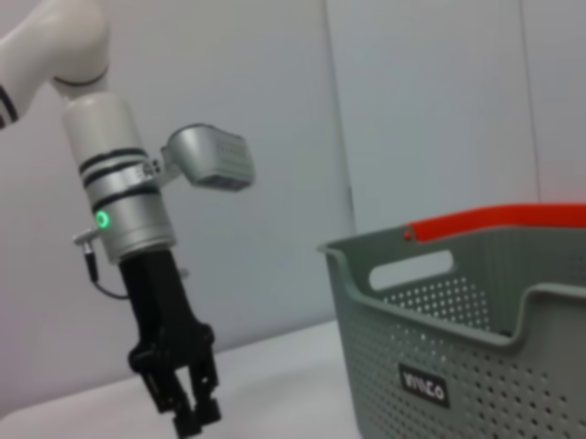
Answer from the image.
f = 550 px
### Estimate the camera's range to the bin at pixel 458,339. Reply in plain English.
14.1 inches or so.

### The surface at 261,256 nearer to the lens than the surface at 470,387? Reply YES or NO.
NO

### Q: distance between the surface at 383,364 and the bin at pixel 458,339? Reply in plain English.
The distance is about 4.6 inches.

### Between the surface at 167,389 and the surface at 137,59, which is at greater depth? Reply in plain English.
the surface at 137,59

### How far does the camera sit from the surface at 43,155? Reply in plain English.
32.7 inches, roughly.

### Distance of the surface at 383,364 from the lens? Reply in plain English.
Roughly 18.2 inches from the viewpoint.

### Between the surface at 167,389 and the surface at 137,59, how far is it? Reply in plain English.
About 22.2 inches, straight-line.

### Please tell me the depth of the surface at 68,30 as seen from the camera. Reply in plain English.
It's 19.0 inches away.

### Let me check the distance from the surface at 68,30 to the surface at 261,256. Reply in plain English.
The distance is about 20.8 inches.

